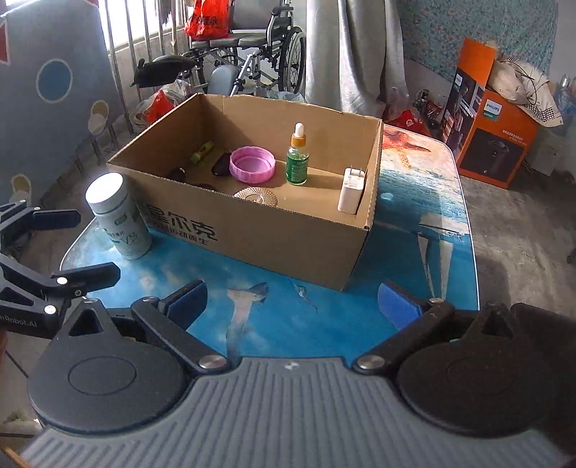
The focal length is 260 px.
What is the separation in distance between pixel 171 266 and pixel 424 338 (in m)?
0.320

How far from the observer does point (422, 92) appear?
1.653 meters

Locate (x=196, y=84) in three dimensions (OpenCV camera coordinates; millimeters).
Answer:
(-625, -889, 1534)

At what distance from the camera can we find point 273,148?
1.498 ft

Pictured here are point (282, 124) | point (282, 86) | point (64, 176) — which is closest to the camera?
point (282, 124)

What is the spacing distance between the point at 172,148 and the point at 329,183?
0.263 metres

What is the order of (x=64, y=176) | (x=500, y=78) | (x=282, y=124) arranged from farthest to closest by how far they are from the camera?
1. (x=64, y=176)
2. (x=500, y=78)
3. (x=282, y=124)

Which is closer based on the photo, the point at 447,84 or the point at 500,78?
the point at 500,78

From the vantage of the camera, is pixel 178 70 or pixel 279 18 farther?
pixel 279 18

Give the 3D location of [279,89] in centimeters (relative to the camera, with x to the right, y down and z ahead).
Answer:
(-7.4, -78.7, 148.5)

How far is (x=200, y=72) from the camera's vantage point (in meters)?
1.477

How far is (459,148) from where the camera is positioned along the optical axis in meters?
1.233

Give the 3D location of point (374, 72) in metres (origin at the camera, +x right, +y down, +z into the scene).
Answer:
(0.442, -0.784, 1.230)

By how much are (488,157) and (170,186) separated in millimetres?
1560

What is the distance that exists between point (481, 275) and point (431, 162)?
70.1 cm

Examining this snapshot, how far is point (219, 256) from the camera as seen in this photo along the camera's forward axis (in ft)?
1.094

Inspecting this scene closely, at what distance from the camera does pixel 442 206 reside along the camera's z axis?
419 mm

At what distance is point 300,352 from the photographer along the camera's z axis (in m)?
0.258

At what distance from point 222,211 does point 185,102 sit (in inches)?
9.60

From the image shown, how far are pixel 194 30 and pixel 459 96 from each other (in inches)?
60.70

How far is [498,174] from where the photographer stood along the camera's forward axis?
4.012 ft

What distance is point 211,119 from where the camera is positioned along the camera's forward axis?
45.1 cm

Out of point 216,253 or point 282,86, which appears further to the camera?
point 282,86
